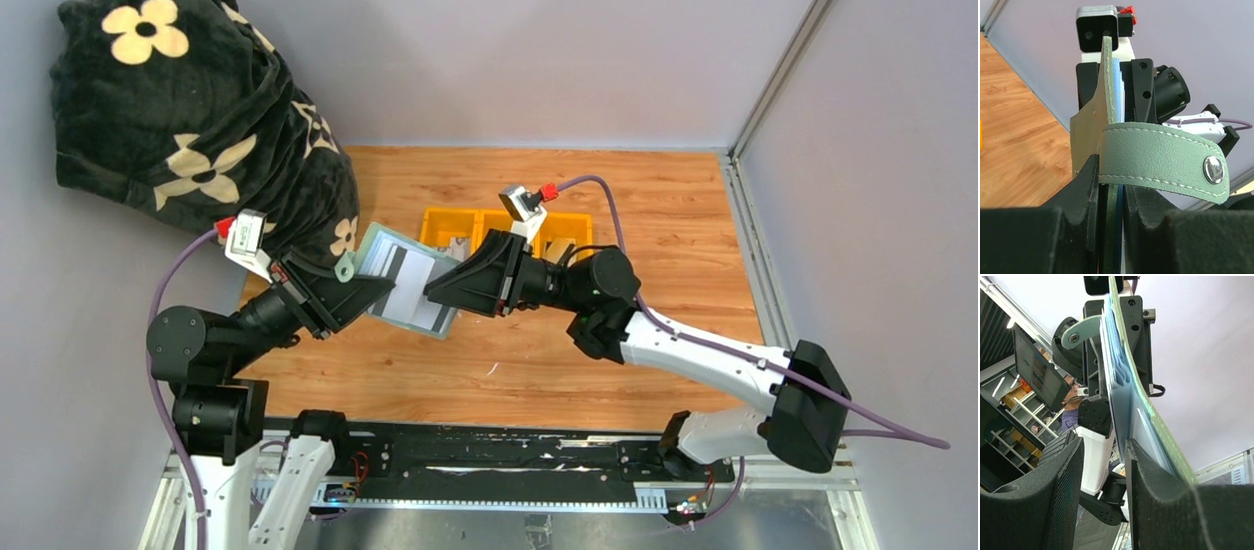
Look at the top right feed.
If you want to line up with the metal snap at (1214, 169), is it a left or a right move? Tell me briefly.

Relative to the end effector, the metal snap at (1214, 169) falls on the right.

